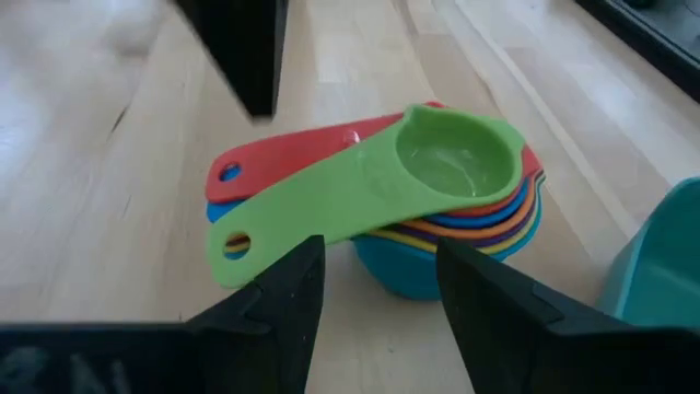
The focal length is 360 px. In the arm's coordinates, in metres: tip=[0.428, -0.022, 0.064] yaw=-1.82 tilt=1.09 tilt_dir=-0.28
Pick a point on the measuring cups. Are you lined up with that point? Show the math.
Measuring cups: at (439, 197)
Going straight down, the gripper lands at: (362, 342)
Offset right in the image: about 0.023 m
Offset up in the image: about 0.028 m
Image right, in the arm's axes = (cos(yaw), sin(yaw)) = (cos(-1.82), sin(-1.82)) = (-0.247, -0.969)
Image up, in the arm's axes = (-sin(yaw), cos(yaw)) = (0.969, -0.247)
Move = offset right * image right + offset up * image up = 0.023 * (-0.247, -0.969) + 0.028 * (0.969, -0.247) = (0.021, -0.029) m
Target = tip + move = (0.428, -0.022) + (0.021, -0.029) = (0.449, -0.051) m
Length of the move = sqrt(0.021^2 + (-0.029)^2) = 0.036 m
Lined up (within 0.02 m)? 0.036 >= 0.02, so no
